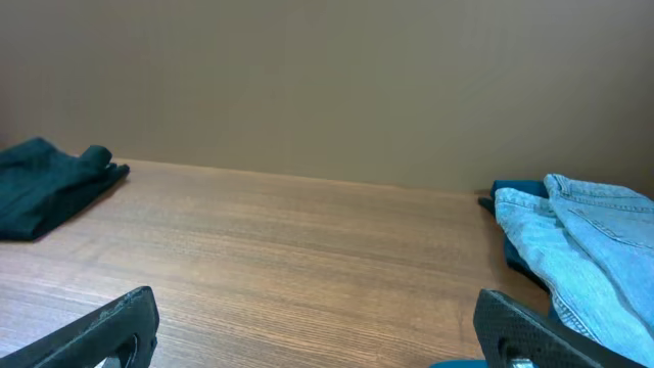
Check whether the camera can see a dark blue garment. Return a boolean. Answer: true
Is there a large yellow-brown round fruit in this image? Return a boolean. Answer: false
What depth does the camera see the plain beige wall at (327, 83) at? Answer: 57.0 centimetres
